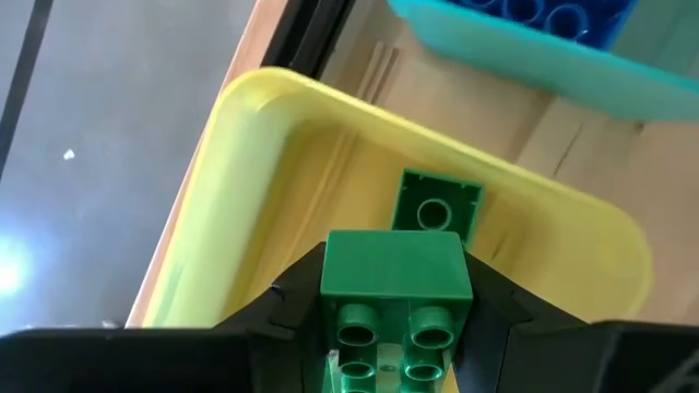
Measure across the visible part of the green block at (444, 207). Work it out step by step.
Actual size: about 3.0 cm
Edge pixels: (397, 197), (476, 215)
Size in pixels = sqrt((476 - 397)^2 + (215 - 197)^2) = 81 px
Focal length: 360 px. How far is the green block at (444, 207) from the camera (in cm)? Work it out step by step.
Depth = focal length * actual size / size in pixels = 360 * 3.0 / 81 = 13.3 cm
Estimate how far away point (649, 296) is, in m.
0.144
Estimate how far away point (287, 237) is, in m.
0.172
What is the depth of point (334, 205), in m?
0.166
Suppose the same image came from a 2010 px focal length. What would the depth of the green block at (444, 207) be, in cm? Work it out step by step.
Depth = focal length * actual size / size in pixels = 2010 * 3.0 / 81 = 74.4 cm
